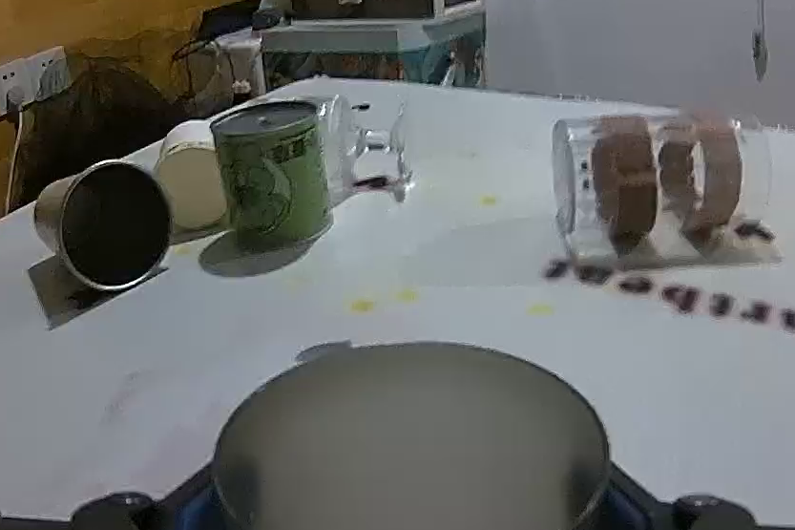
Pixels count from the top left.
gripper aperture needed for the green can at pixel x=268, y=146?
~7.0 cm
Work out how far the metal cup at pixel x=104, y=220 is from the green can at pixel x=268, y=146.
~12.3 cm
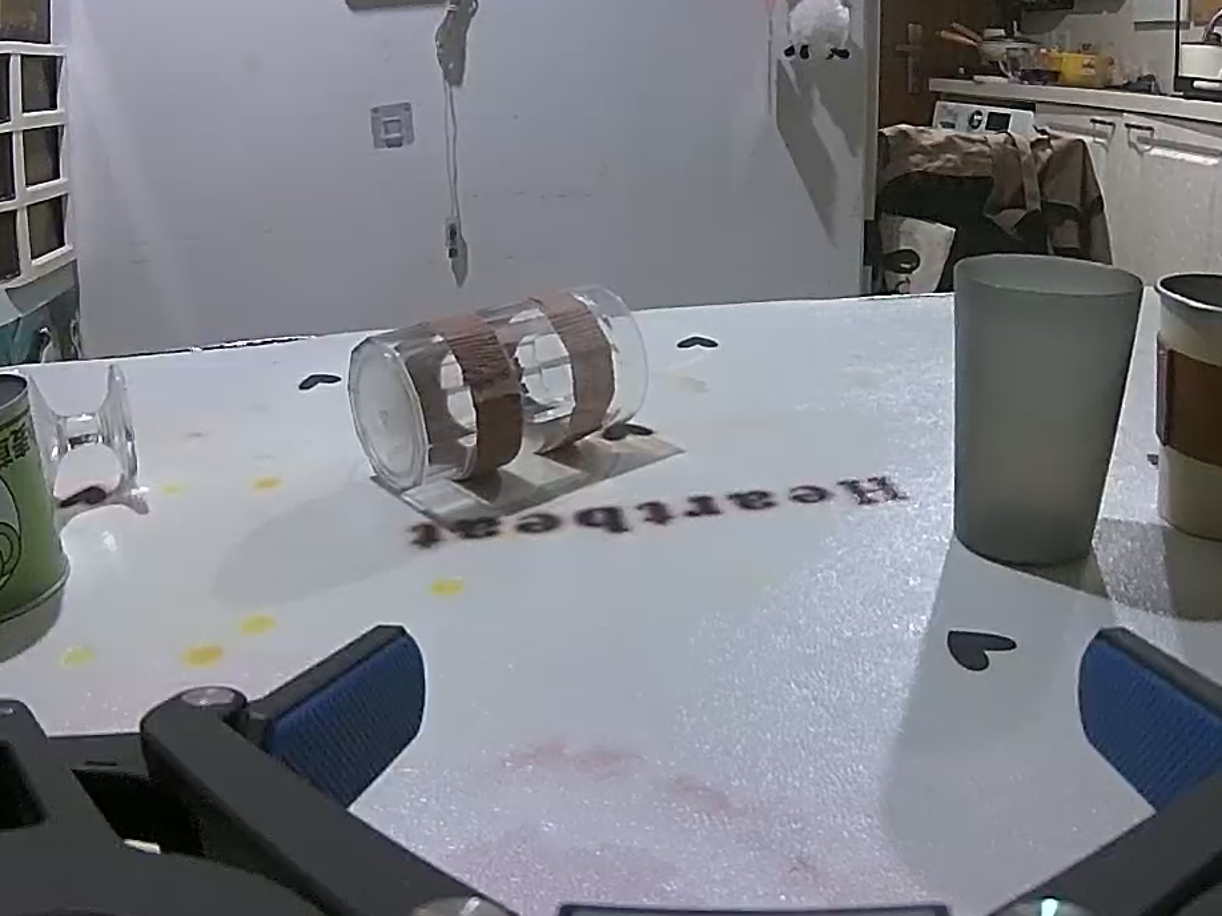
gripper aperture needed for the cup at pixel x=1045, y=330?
~6.6 cm
